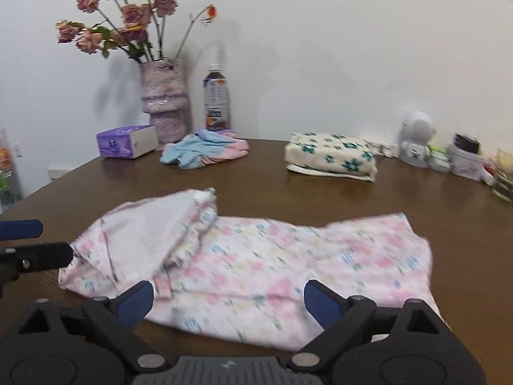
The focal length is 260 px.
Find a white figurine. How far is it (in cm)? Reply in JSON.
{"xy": [415, 140], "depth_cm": 50.2}
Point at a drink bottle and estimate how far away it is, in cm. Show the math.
Position in the image: (216, 97)
Edge pixels: (204, 98), (229, 96)
Span in pixels = √((229 − 204)² + (98 − 96)²) = 25 px
Real span ≈ 6.5 cm
Depth = focal length × real span ÷ span in pixels = 260 × 6.5 ÷ 25 = 67.6 cm
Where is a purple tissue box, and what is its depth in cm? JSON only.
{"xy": [127, 141], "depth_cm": 57.4}
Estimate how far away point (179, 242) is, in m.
0.25
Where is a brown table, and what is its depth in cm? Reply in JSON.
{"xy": [336, 200], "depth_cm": 37.0}
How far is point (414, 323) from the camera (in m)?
0.07
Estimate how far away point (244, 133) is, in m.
0.73
